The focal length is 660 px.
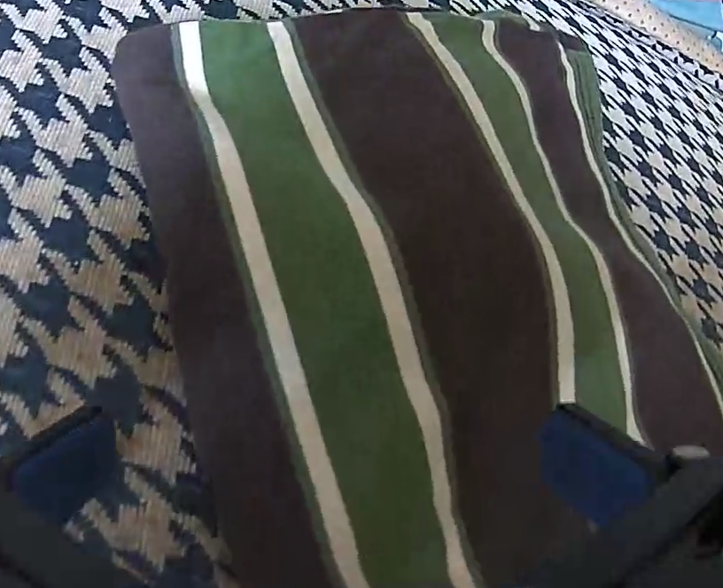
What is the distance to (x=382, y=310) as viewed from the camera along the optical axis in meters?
0.17

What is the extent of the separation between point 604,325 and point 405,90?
95 mm

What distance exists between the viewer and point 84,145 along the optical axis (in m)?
0.19

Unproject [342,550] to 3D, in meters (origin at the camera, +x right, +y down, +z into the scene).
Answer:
(-0.004, 0.060, 0.146)

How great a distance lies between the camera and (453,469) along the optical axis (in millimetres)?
161

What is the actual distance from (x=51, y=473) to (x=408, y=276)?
0.323ft

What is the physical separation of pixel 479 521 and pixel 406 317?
0.186 feet

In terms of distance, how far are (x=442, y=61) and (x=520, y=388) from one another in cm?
10.5

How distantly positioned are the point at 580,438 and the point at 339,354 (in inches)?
2.48

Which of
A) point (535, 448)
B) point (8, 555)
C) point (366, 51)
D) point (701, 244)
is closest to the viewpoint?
point (8, 555)

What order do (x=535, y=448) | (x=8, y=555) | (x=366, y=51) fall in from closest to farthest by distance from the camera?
(x=8, y=555) → (x=535, y=448) → (x=366, y=51)

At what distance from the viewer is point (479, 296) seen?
0.567ft

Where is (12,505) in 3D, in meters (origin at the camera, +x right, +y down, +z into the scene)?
(-0.048, 0.030, 0.079)

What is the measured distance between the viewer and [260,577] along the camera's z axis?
148mm

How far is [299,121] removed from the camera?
18.4 cm

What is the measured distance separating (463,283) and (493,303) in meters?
0.01

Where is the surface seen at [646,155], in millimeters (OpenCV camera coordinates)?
(157, -74, 332)

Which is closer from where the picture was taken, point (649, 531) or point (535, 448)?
point (649, 531)

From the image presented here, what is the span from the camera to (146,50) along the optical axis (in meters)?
0.18

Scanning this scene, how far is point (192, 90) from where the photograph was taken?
181 mm

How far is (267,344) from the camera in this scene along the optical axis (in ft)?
0.53

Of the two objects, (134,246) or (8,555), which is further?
(134,246)

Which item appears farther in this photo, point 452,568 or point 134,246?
point 134,246
